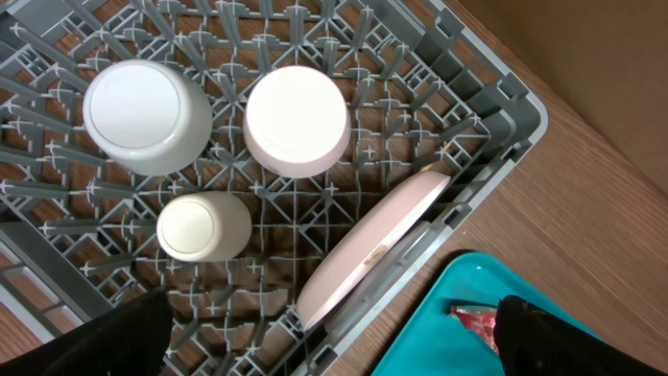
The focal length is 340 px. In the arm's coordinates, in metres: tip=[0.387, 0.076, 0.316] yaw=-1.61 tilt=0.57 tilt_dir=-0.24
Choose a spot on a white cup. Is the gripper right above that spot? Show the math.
White cup: pixel (147, 108)
Going straight down, the gripper lands at: (299, 243)
Error right in the image ≈ -0.147 m
Error up in the image ≈ 0.128 m
Image right, in the arm's axes = (cos(yaw), sin(yaw)) = (cos(-1.61), sin(-1.61)) = (-0.039, -0.999)
Image up, in the arm's axes = (-sin(yaw), cos(yaw)) = (0.999, -0.039)
Move = error right * image right + error up * image up = -0.147 * (-0.039, -0.999) + 0.128 * (0.999, -0.039) = (0.134, 0.142) m
Target = tip + move = (0.387, 0.076) + (0.134, 0.142) = (0.521, 0.218) m
Length of the move = sqrt(0.134^2 + 0.142^2) = 0.195 m
Lined up (within 0.02 m)? 0.195 >= 0.02, so no
